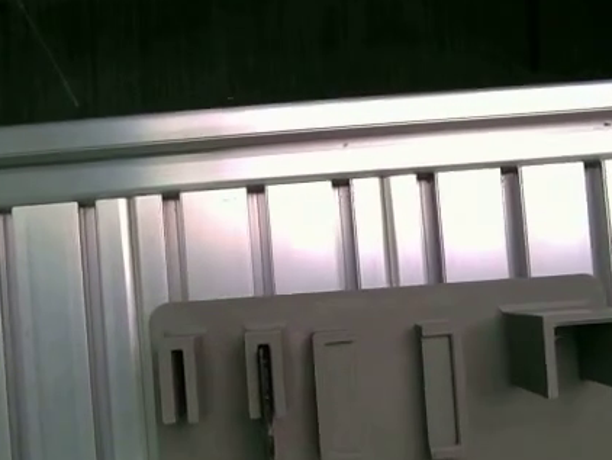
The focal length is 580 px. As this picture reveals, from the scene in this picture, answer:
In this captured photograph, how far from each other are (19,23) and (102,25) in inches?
6.17

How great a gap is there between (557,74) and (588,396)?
1.00m

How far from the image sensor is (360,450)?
0.25 meters

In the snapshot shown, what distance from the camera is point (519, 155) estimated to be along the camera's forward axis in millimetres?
275

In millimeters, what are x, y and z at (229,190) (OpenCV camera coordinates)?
(-35, -18, 268)

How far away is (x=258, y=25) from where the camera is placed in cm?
111.0

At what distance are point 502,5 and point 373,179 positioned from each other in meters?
1.01

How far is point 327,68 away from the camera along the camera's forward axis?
1.11m

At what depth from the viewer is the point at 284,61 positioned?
1104mm

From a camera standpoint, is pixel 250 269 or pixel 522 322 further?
pixel 250 269

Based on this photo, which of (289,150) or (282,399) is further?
(289,150)

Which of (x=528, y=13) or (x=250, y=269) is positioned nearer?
(x=250, y=269)

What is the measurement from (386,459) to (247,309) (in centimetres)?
9.2

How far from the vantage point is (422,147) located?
10.78 inches

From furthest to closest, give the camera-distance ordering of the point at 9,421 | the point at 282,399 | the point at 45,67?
1. the point at 45,67
2. the point at 9,421
3. the point at 282,399

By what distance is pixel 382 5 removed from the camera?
3.688 ft

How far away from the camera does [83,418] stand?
255 millimetres

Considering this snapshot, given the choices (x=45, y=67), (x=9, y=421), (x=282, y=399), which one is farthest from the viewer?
(x=45, y=67)

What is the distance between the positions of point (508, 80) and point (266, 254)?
0.98 m

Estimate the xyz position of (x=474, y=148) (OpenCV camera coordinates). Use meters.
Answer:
(0.079, -0.038, 0.275)

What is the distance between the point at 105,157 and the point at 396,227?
139 millimetres

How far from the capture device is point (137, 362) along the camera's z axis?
0.26 metres

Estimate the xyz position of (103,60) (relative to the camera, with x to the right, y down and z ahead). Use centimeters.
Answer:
(-37.9, -31.7, 109.3)
